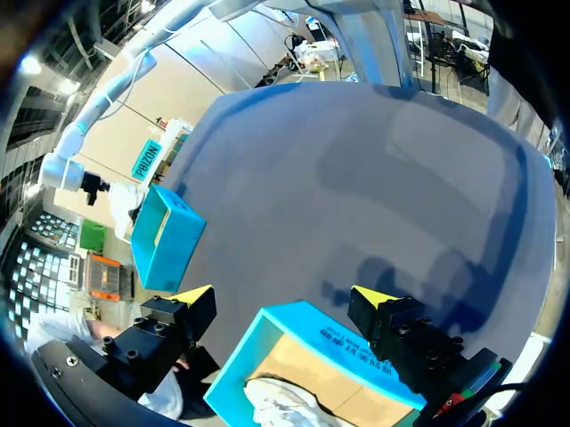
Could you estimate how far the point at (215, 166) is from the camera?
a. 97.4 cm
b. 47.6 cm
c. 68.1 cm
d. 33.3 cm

c

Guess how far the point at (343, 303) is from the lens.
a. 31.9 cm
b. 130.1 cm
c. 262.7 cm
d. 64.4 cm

a

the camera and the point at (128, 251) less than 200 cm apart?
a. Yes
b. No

b

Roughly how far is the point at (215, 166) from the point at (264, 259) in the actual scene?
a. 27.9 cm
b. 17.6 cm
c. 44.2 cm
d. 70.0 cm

c

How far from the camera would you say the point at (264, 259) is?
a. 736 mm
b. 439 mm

b

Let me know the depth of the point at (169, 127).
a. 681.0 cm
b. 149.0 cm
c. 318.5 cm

b

